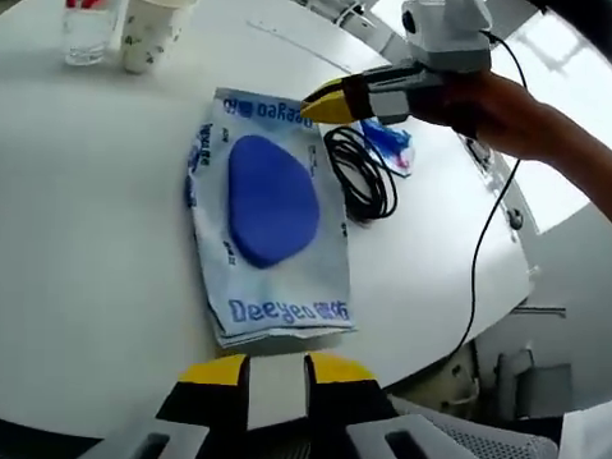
How far away does the spot at column 256, row 382 sit from the point where this was shot? Answer: Approximately 0.134 metres.
Which is at a greater distance from the camera, the spot at column 146, row 399 or the spot at column 477, row 217? Answer: The spot at column 477, row 217.
depth of the wet-wipe pack @ column 270, row 221 Answer: Approximately 0.182 metres.
Find the distance between the spot at column 159, row 396 and the camera. Answer: Approximately 0.100 metres.
What's the depth to the spot at column 390, row 349? Answer: Approximately 0.211 metres.
How far does the spot at column 90, row 256 lie from the point of view of this shot? Answer: Approximately 0.110 metres.
Quick one: depth of the spot at column 441, row 404? Answer: Approximately 1.418 metres.
